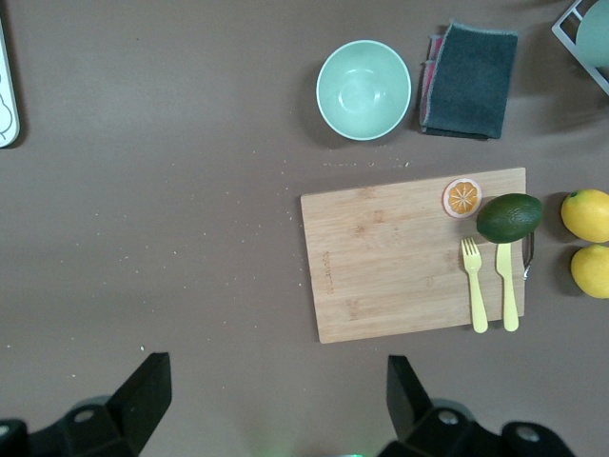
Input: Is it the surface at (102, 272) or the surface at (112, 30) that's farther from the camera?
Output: the surface at (102, 272)
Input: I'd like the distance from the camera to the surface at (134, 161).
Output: 20.8 inches
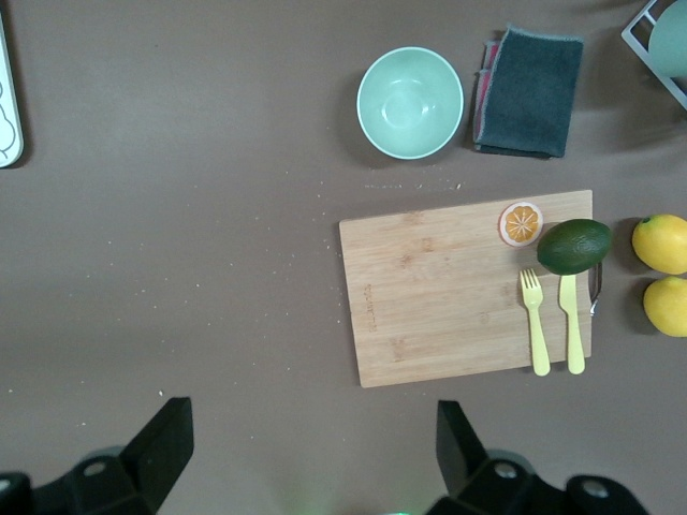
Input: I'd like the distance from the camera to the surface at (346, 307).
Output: 22.5 inches
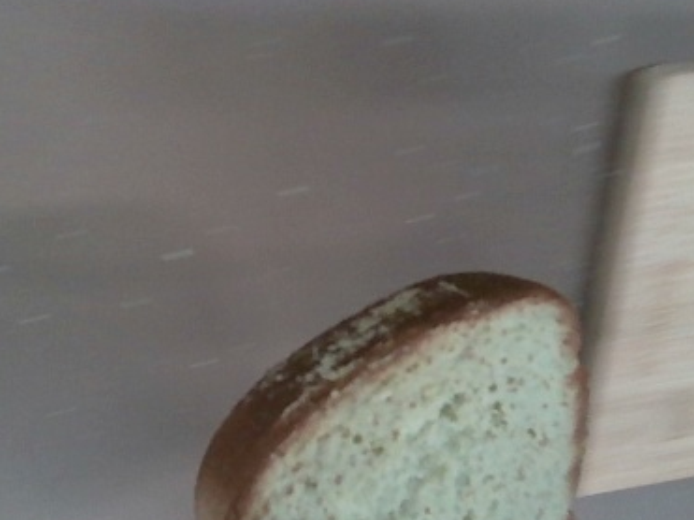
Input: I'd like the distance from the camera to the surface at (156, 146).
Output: 11.2 inches
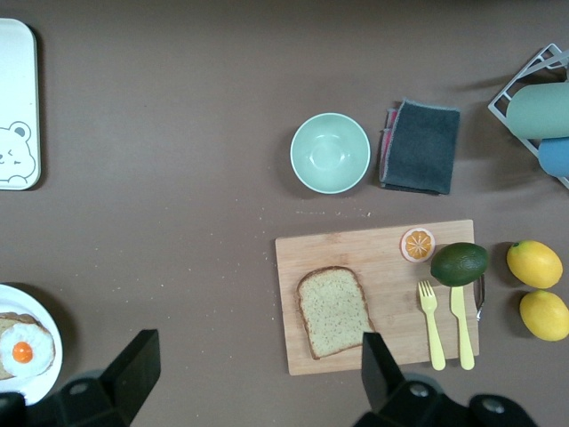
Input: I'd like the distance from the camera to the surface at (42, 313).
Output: 21.9 inches
